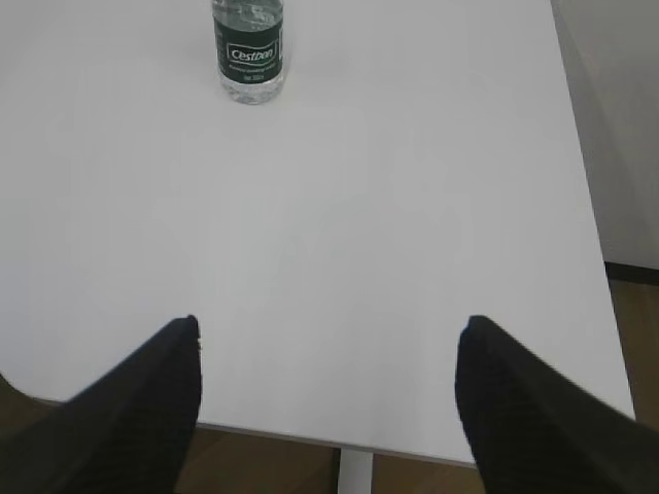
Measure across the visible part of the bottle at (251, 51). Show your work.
Actual size ≈ 5.9 cm
Endpoints: (216, 52), (282, 51)
Apparent size = sqrt((282 - 216)^2 + (52 - 51)^2) = 66 px
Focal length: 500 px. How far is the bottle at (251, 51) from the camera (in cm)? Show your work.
Depth = focal length * actual size / apparent size = 500 * 5.9 / 66 = 44.7 cm
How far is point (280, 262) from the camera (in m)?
0.400
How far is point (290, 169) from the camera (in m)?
0.455
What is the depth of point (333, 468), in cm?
98.0
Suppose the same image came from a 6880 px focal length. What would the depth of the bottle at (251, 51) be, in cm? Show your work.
Depth = focal length * actual size / apparent size = 6880 * 5.9 / 66 = 615.0 cm
